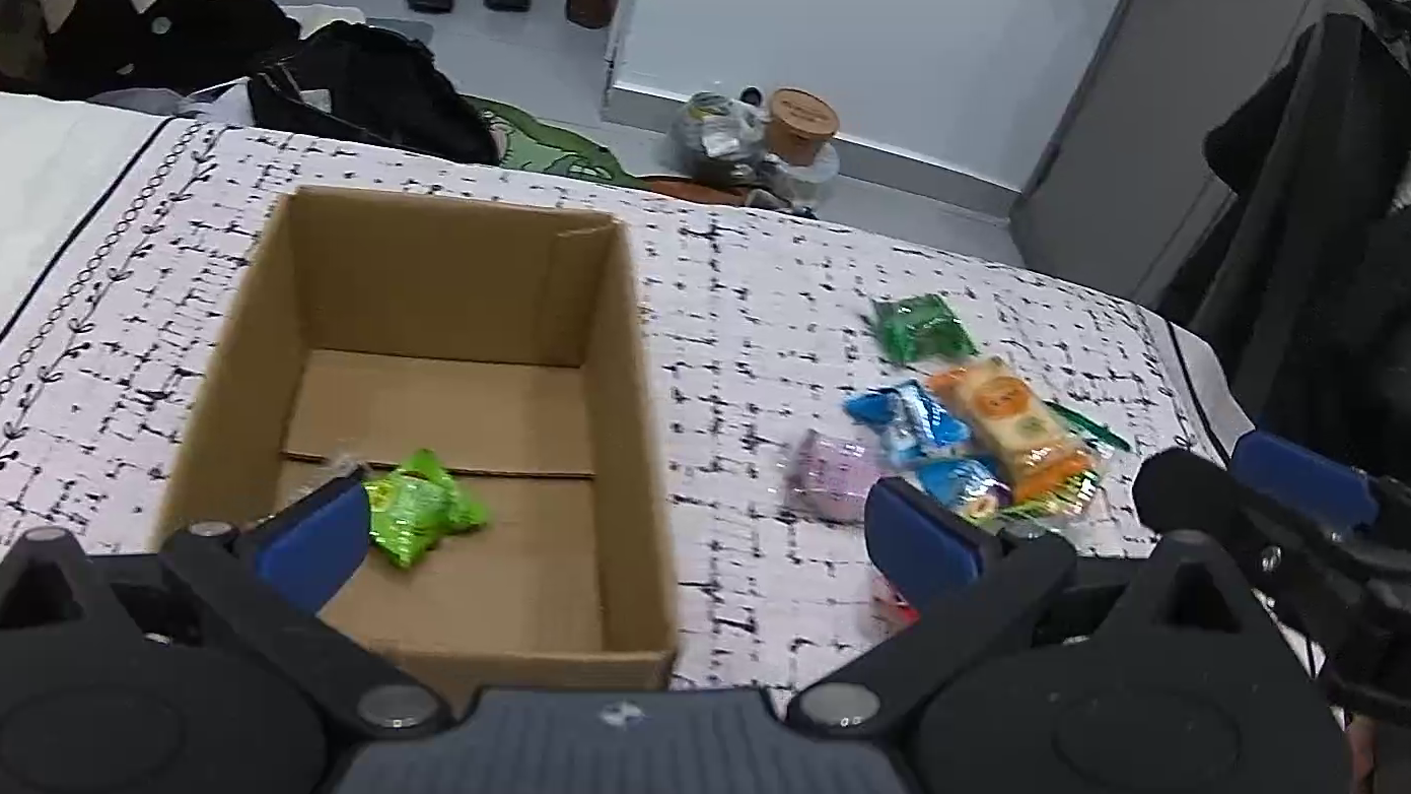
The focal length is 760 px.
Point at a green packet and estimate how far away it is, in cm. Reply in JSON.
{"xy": [417, 504], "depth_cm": 29.0}
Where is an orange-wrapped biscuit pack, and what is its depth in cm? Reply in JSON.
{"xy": [1032, 444], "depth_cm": 34.4}
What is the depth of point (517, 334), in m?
0.37
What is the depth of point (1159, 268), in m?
1.04
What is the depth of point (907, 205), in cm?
149.6
